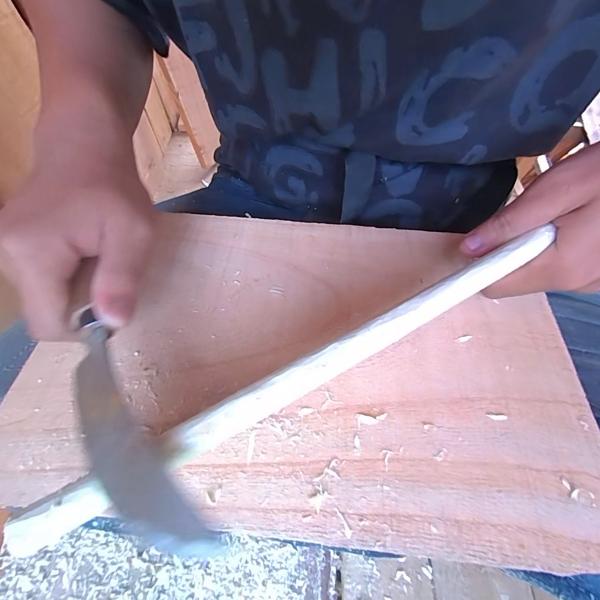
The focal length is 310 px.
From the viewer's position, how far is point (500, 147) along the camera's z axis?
21.8cm

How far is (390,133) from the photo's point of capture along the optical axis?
0.715 feet

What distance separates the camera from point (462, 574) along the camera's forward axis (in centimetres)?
30.8

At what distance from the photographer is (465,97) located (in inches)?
7.32

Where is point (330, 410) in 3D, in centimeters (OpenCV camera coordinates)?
(1.7, 6.1, 17.5)

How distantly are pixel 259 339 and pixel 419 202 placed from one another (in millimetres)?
184

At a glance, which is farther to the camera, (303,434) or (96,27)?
(96,27)

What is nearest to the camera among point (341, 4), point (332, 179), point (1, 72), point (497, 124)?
point (341, 4)

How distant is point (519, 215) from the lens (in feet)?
0.551

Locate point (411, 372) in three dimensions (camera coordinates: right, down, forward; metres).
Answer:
(0.067, 0.043, 0.186)

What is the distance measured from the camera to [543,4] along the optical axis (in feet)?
0.474

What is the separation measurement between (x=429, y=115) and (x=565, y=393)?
0.607 ft

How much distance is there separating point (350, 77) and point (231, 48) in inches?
3.18

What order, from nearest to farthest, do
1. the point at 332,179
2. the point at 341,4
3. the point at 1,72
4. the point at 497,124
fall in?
the point at 341,4, the point at 497,124, the point at 332,179, the point at 1,72

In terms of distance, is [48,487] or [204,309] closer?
[48,487]

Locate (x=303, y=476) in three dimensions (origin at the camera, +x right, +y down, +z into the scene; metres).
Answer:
(0.002, 0.088, 0.158)

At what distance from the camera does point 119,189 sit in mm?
167

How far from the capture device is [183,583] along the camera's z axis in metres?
0.305

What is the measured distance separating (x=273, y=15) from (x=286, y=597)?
45.8 cm

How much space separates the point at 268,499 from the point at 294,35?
24.8 cm

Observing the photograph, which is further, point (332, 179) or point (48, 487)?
point (332, 179)

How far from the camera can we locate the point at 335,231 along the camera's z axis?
24.9 cm

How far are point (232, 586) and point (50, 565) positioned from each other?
0.175m
